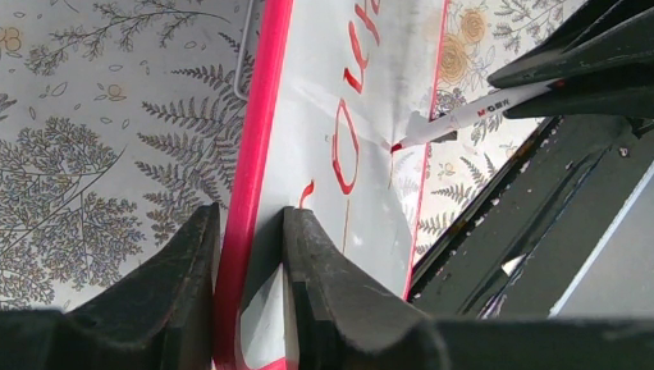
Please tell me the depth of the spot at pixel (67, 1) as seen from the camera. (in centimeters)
About 30.7 centimeters.
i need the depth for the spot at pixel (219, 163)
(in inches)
About 14.2 inches.
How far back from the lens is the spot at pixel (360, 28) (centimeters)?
About 19.9 centimeters.
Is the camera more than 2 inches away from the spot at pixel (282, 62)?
Yes.
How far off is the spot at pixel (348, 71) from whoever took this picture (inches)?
About 7.5 inches.
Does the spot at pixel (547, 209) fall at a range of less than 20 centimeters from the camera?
No.
